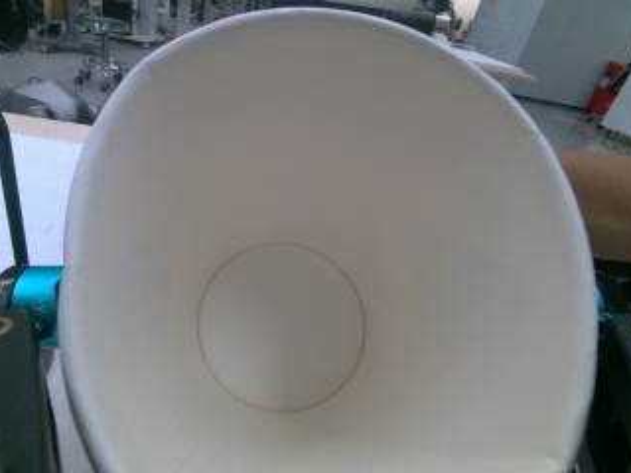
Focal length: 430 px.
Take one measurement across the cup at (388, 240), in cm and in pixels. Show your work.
Actual size ≈ 8.8 cm
Endpoints: (66, 240), (586, 240)
Size in the image = 586 - 66 = 520 px
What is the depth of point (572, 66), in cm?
415.0
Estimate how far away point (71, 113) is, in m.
1.743
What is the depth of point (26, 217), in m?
0.341
